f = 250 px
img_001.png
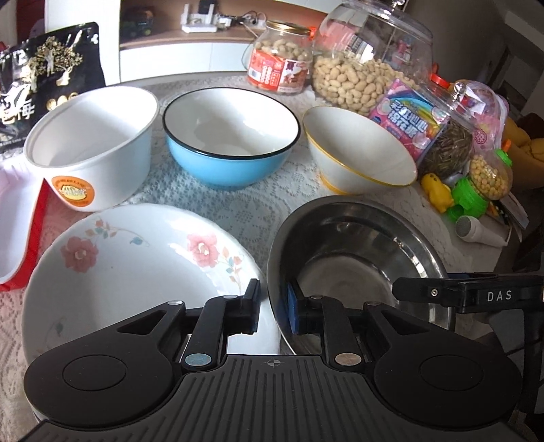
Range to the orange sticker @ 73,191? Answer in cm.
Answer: Roughly 17.0 cm
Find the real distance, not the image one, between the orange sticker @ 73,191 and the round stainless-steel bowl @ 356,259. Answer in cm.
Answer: Roughly 27.4 cm
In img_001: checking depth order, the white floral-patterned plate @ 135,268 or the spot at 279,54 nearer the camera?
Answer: The white floral-patterned plate @ 135,268
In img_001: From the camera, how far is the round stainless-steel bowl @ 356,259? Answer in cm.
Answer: Roughly 24.3 cm
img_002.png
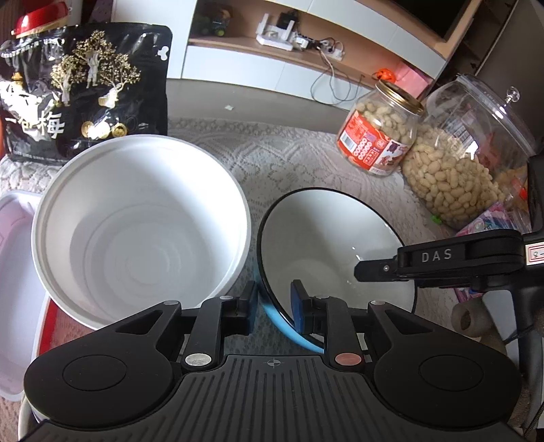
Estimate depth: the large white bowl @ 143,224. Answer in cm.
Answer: Roughly 22.1 cm
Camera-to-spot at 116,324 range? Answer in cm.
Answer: Roughly 6.9 cm
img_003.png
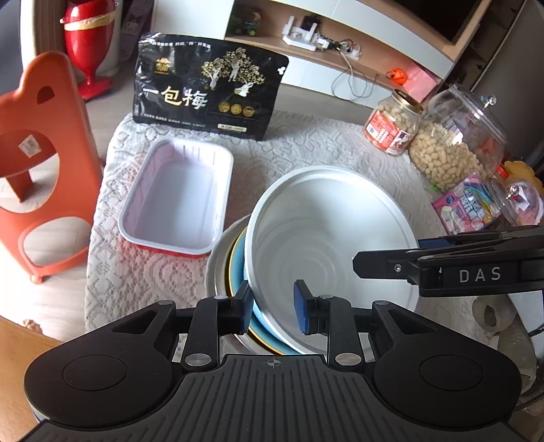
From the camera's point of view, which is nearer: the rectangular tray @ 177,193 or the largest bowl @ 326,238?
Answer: The largest bowl
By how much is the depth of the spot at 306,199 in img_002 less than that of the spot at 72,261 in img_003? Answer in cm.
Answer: 32.5 cm
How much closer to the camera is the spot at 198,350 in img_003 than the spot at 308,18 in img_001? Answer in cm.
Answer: 152.4 cm
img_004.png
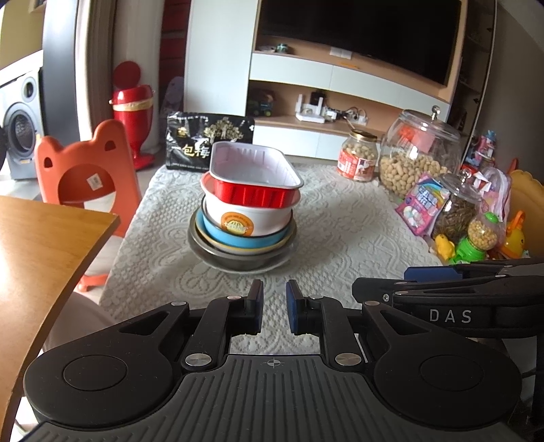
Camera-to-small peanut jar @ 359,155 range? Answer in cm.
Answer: Roughly 70.6 cm
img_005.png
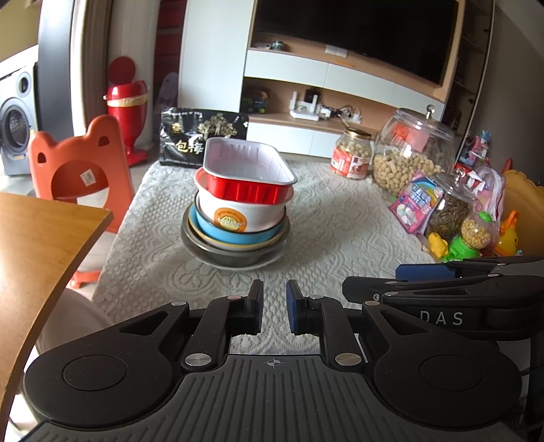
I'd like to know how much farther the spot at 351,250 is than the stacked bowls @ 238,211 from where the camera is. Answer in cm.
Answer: Roughly 16.2 cm
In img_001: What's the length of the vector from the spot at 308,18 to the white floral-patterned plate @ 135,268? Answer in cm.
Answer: Roughly 227.7 cm
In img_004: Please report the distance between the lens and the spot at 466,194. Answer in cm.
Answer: Roughly 47.9 cm
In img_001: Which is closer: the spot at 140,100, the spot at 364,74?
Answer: The spot at 140,100
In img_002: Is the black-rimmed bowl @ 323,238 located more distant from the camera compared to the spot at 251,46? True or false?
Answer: False
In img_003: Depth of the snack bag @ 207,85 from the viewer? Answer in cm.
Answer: Roughly 33.8 cm
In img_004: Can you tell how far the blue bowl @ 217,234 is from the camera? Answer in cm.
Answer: Roughly 34.7 cm
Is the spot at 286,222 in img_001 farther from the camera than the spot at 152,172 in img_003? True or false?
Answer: False
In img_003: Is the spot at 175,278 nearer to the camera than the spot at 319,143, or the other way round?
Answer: The spot at 175,278
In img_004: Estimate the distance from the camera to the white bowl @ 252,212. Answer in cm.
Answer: Roughly 32.0 cm
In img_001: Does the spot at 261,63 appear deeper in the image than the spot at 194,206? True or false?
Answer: True
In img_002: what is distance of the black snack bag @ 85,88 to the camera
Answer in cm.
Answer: Roughly 16.6 cm
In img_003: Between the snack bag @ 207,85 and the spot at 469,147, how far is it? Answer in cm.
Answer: Roughly 60.4 cm
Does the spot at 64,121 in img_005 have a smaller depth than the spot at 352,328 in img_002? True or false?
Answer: False
